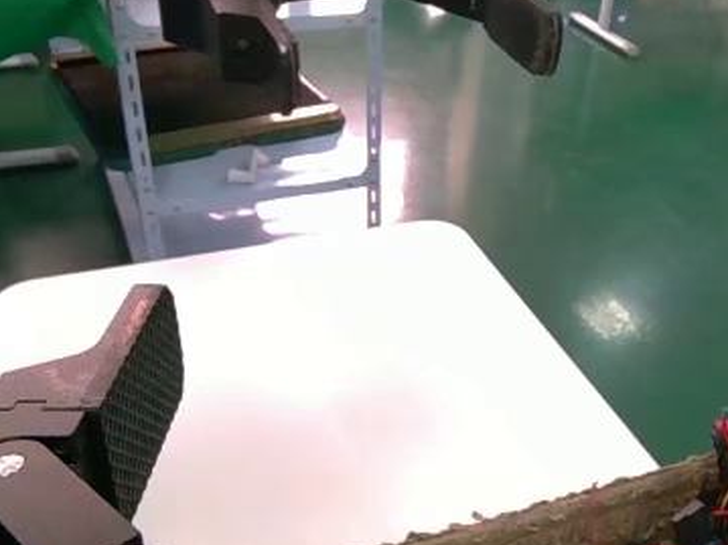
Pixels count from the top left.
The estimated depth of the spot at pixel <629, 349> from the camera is 193.3 centimeters.
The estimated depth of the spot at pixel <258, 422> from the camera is 87.0 centimeters.
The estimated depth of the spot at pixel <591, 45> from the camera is 340.7 centimeters.
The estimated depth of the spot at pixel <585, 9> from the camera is 369.0 centimeters.
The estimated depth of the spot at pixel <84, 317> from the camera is 100.2 centimeters.
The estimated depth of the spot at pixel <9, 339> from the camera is 96.5 centimeters.
